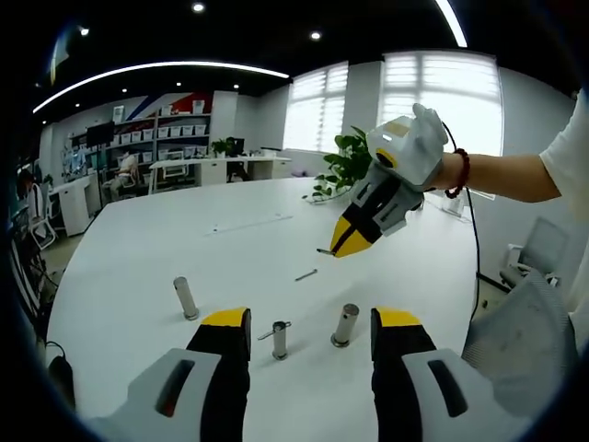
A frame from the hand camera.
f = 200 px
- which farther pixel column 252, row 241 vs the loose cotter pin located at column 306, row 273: pixel column 252, row 241
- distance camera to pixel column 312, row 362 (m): 0.190
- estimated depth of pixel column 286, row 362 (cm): 18.6
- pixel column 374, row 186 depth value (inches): 8.8
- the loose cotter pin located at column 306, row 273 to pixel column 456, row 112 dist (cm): 253.1
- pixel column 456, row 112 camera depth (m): 1.510
